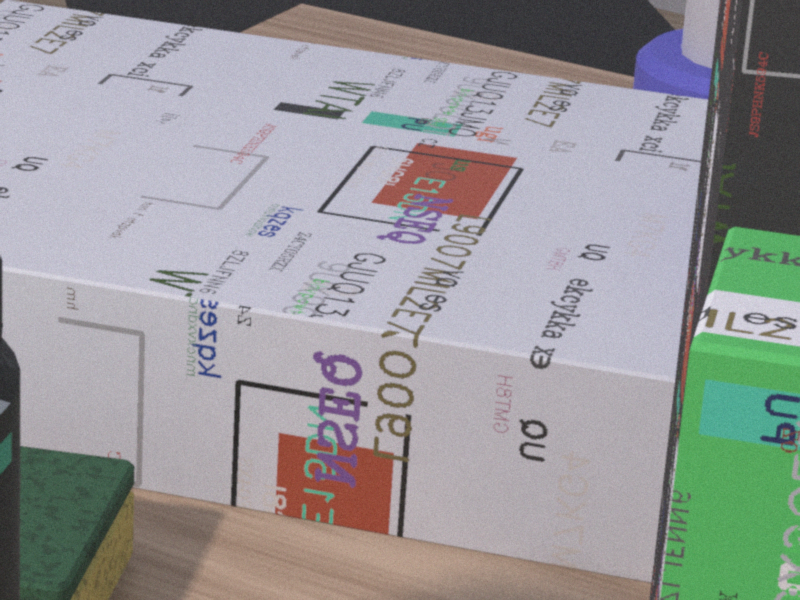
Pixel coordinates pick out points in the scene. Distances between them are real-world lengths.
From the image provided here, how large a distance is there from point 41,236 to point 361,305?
0.273ft

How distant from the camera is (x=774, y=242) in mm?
298

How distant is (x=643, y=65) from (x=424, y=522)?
0.279 meters

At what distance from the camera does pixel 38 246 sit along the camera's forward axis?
60.0 centimetres

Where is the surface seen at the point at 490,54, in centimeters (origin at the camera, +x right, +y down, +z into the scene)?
(3.3, -9.0, 92.2)

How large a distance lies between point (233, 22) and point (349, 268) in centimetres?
121.6

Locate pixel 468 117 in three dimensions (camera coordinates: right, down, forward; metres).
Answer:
(0.019, -0.051, 0.702)

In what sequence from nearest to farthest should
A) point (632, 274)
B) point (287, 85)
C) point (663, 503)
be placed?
point (663, 503)
point (632, 274)
point (287, 85)

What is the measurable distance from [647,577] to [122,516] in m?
0.120

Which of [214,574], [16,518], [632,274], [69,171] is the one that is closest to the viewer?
[16,518]

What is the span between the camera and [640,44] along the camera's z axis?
1806 millimetres

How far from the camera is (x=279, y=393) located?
22.86 inches

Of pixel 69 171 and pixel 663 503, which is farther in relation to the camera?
pixel 69 171

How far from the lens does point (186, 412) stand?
23.19 inches

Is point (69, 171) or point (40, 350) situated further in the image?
point (69, 171)

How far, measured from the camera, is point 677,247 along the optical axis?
2.047ft

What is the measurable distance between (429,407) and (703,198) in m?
0.178

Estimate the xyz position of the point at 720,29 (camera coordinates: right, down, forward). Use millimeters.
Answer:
(51, -43, 402)

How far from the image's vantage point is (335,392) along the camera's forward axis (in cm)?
57.7

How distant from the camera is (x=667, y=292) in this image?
0.598m

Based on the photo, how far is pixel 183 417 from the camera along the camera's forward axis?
59.0 cm

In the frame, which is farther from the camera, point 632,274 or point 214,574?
point 632,274
